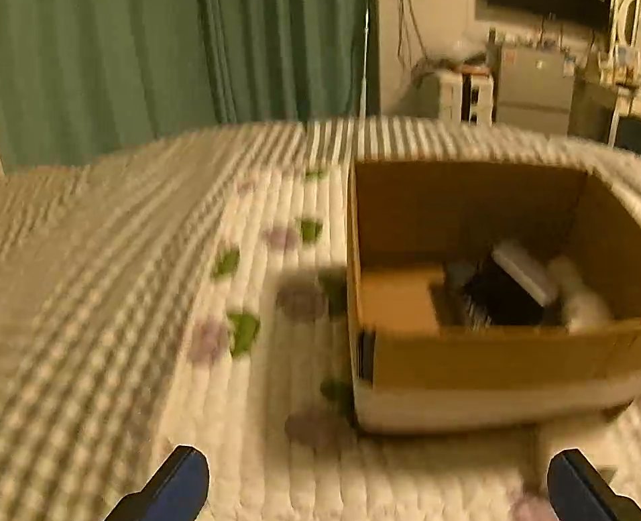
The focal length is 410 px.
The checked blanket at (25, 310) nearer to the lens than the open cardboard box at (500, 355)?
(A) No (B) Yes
(A) No
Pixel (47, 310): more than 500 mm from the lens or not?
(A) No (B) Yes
(A) No
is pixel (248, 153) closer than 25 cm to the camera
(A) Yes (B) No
(B) No
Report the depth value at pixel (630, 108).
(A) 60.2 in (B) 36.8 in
(A) 60.2 in
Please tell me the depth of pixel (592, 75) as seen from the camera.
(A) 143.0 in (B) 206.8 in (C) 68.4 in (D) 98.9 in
(C) 68.4 in
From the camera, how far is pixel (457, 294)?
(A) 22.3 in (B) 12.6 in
(B) 12.6 in
